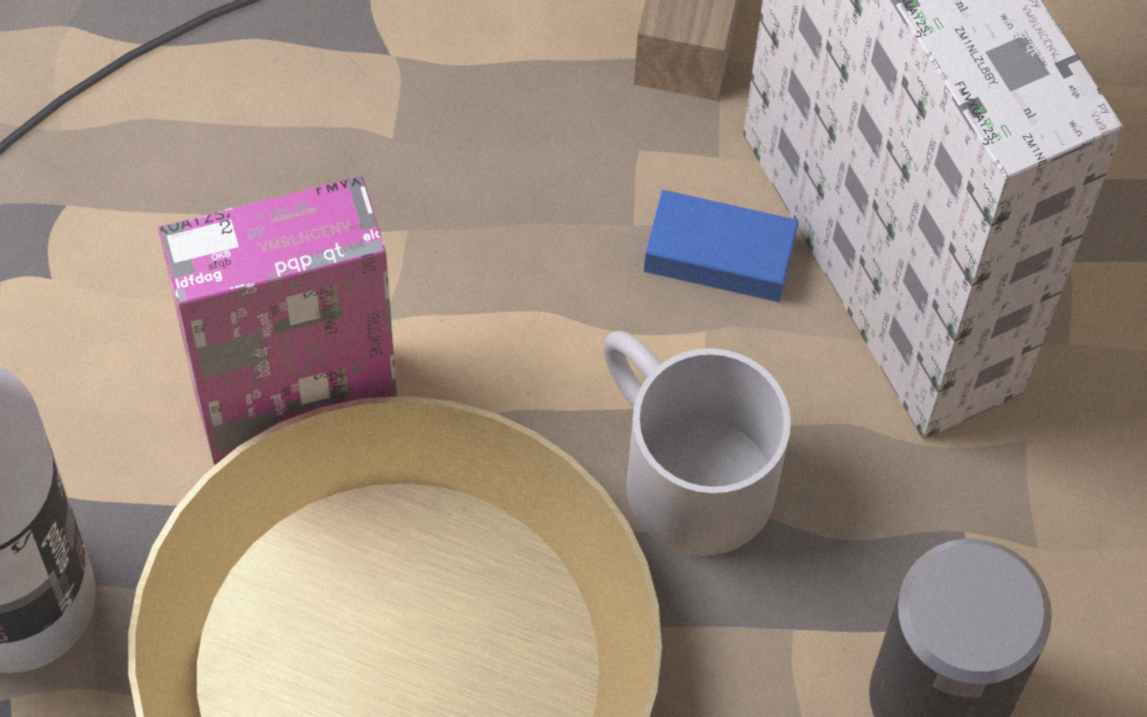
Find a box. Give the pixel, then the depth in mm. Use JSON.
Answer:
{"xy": [281, 308], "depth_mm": 1328}

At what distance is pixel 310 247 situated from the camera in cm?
130.9

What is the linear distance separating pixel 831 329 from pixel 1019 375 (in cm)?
9.8

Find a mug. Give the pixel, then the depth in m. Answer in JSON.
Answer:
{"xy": [701, 444], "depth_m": 1.462}

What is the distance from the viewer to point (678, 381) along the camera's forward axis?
1420 millimetres

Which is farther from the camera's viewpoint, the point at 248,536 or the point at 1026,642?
the point at 248,536

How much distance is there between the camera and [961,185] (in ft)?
4.19

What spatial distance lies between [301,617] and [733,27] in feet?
1.25

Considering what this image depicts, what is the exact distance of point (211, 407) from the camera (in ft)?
4.58

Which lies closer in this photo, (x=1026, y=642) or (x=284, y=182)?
(x=1026, y=642)

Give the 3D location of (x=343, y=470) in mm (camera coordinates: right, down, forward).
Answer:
(-109, 53, 1441)

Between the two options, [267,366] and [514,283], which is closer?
[267,366]

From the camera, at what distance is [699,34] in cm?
150.4

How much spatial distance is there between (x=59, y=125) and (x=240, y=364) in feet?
0.76

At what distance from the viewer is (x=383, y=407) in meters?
1.42

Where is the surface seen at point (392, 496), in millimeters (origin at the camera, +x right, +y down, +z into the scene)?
(-86, 66, 1447)

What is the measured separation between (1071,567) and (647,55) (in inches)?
12.94

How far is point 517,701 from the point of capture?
1.41m

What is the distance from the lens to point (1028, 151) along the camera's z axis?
48.57 inches
